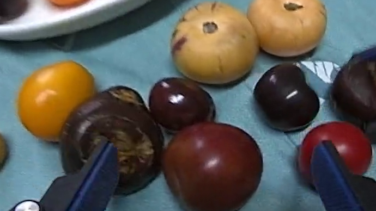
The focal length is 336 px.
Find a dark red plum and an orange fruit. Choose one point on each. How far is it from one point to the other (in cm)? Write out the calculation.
Dark red plum: pixel (212, 169), depth ≈ 11.5 cm
Orange fruit: pixel (55, 97), depth ≈ 13.8 cm
Gap across the image ≈ 7.4 cm
Depth gap = 13.8 − 11.5 = 2.3 cm
Straight-line distance = √(gap across the image² + depth gap²) = √(7.4² + 2.3²) = 7.7 cm
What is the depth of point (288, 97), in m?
0.151
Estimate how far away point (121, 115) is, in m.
0.132
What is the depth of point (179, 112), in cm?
14.1
